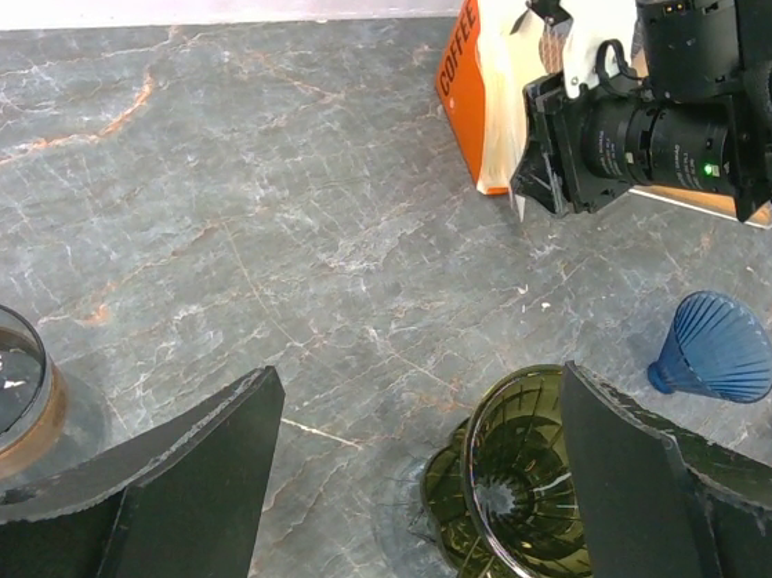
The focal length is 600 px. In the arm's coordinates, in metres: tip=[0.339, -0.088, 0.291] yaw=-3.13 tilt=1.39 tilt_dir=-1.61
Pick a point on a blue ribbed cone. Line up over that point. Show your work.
Blue ribbed cone: at (716, 363)
Where the gripper would land: (299, 536)
Error right in the image ~ 0.324 m
Error up in the image ~ 0.140 m
Image right, in the arm's axes = (cos(yaw), sin(yaw)) = (cos(-3.13), sin(-3.13)) = (-1.000, -0.012)
Image up, in the arm's axes = (-sin(yaw), cos(yaw)) = (0.012, -1.000)
Move = error right * image right + error up * image up = 0.324 * (-1.000, -0.012) + 0.140 * (0.012, -1.000) = (-0.322, -0.144) m
New position = tip + move = (0.339, -0.088) + (-0.322, -0.144) = (0.017, -0.232) m
Length of the move = sqrt((-0.322)**2 + (-0.144)**2) = 0.353 m
Lined up before moving (within 0.02 m)? 0.353 >= 0.02, so no
